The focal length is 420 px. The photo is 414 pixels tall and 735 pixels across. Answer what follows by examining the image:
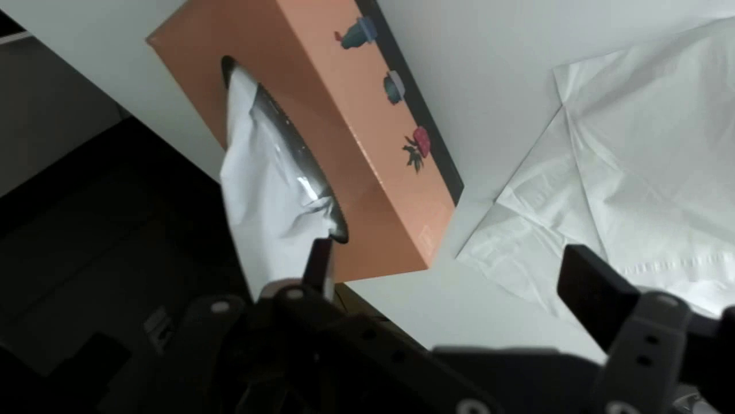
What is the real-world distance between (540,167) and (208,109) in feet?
0.90

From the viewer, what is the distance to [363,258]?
13.25 inches

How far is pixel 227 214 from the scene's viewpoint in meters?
0.25

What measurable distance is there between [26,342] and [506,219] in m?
0.62

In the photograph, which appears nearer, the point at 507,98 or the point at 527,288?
the point at 507,98

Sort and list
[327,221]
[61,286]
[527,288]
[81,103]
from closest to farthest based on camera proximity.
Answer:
[327,221]
[527,288]
[61,286]
[81,103]

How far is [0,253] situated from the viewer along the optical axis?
58.8cm

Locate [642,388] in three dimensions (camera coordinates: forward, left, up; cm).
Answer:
(7.5, -4.8, -3.2)

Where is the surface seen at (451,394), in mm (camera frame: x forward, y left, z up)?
(72, -14, -32)

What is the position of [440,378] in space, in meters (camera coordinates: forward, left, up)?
(0.076, -0.013, -0.031)

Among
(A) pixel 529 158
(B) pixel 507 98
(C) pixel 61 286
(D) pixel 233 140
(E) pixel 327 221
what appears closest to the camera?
(D) pixel 233 140

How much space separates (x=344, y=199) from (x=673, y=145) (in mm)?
247

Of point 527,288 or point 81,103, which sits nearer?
point 527,288

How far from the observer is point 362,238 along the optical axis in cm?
32.3

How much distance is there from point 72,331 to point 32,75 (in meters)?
1.11

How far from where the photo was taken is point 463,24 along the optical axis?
1.053ft

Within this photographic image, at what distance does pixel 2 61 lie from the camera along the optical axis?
3.974ft

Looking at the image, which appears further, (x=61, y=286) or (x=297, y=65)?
(x=61, y=286)

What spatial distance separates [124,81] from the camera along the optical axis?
1.637ft

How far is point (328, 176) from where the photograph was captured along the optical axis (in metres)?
0.30

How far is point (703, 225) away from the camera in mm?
338

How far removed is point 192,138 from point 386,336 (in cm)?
48.7
